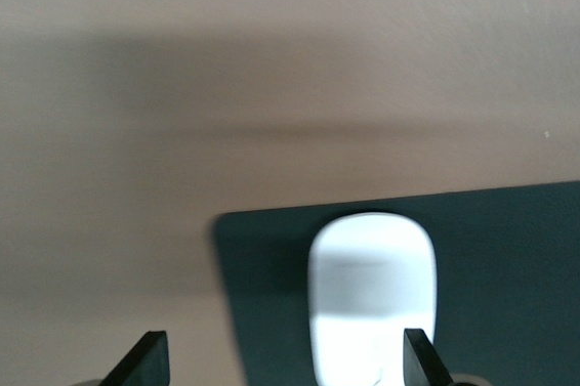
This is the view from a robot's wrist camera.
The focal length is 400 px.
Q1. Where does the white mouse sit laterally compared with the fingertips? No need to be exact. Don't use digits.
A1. Four centimetres right.

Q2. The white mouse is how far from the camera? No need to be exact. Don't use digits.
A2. Twenty centimetres.

